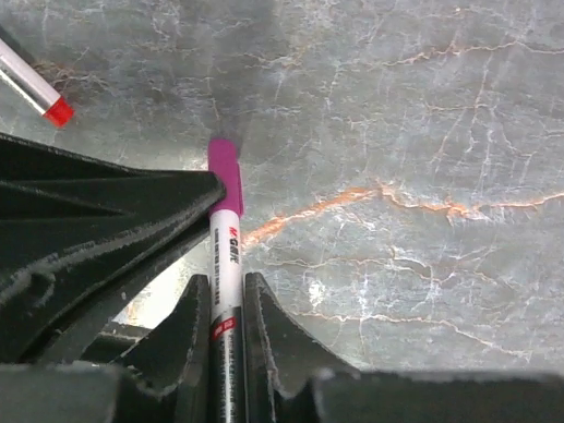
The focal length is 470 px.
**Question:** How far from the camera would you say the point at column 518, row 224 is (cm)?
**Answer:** 23 cm.

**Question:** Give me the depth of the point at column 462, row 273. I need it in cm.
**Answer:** 25 cm.

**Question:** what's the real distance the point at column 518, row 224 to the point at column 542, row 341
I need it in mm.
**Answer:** 96 mm.

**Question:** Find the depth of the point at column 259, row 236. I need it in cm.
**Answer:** 22 cm.

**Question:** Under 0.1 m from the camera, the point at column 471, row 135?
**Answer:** Nope.

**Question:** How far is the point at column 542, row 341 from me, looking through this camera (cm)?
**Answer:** 29 cm.

